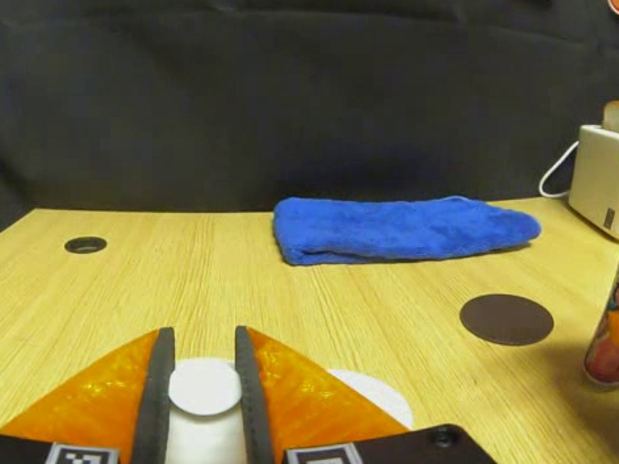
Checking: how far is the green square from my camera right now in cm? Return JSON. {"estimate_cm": null}
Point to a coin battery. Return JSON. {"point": null}
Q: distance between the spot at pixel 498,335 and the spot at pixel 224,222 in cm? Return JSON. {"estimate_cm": 41.2}
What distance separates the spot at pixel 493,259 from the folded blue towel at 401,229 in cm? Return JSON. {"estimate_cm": 12.7}
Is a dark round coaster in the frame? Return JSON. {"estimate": true}
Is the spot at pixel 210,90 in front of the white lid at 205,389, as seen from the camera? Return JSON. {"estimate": false}
